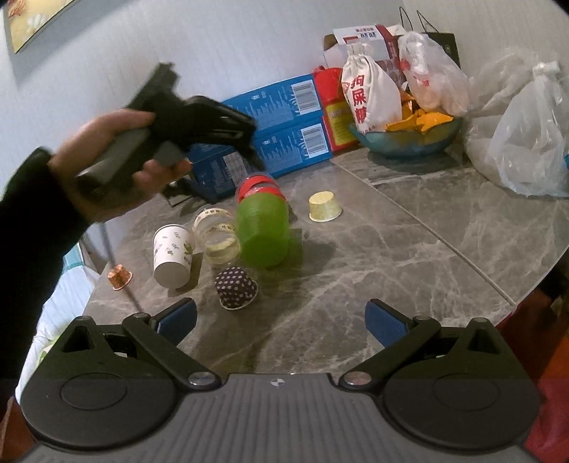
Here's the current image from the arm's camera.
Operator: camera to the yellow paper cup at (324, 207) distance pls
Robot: Maybe 14.3 inches.
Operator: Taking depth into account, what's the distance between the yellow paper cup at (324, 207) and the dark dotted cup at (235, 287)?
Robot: My estimate is 6.6 inches.
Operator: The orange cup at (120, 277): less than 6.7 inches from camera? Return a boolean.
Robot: false
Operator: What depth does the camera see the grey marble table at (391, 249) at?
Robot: Roughly 11.1 inches from the viewpoint.
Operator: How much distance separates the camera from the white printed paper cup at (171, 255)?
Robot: Close to 13.2 inches.
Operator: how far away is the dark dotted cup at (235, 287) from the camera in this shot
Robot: I'd say 10.9 inches.
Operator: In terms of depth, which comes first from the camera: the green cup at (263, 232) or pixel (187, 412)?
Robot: Pixel (187, 412), I think.
